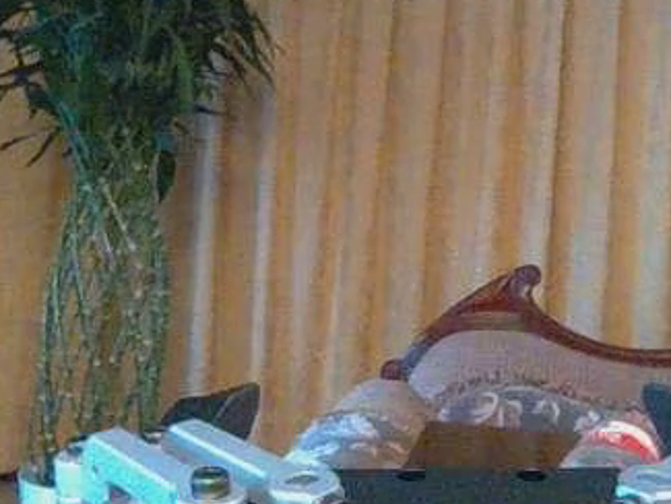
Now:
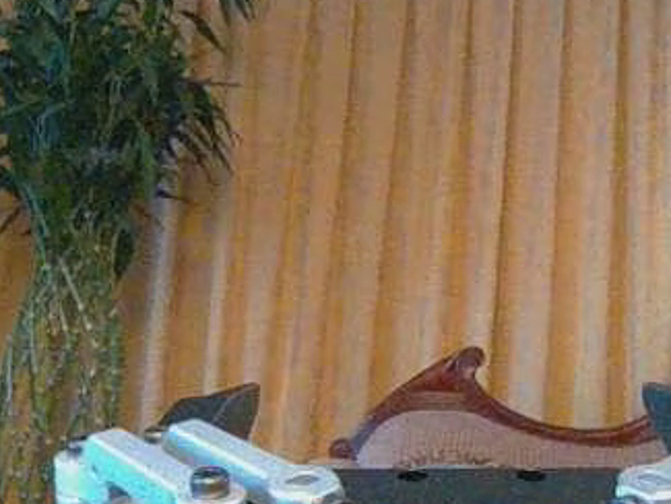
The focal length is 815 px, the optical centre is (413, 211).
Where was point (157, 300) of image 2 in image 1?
[204, 221]
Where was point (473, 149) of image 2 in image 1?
[527, 58]
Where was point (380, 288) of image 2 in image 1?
[431, 206]
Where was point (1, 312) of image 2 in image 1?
[49, 236]
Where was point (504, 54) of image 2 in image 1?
out of view
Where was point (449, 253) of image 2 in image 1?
[502, 168]
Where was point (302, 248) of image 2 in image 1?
[349, 166]
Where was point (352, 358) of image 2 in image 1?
[402, 278]
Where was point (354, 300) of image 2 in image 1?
[403, 219]
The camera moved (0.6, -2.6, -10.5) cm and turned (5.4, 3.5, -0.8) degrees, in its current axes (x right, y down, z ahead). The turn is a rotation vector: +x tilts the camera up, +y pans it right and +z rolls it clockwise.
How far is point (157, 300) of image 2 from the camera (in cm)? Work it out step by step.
In image 1: (204, 221)
Lens distortion: small
With the camera's turn undone = (204, 221) rotated by (-5.4, -3.5, 0.8) degrees = (148, 296)
Shift in x = 148 - 157 = -9 px, too small to triangulate
Depth by eye ~ 262.9 cm
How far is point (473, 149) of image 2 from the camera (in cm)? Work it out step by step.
In image 1: (527, 58)
Lens distortion: small
With the camera's turn undone = (527, 58) rotated by (-5.4, -3.5, 0.8) degrees = (477, 138)
Shift in y = 138 - 149 = -11 px
Pixels from centre = 138 - 211 = -73 px
Depth = (focal length * move down - pixels from centre * move ahead) / shift = (815 * (-2.6) - (-73) * (-10.5)) / (-11) = (-2119 - 766.5) / (-11) = -2885.5 / (-11) = 262.3 cm
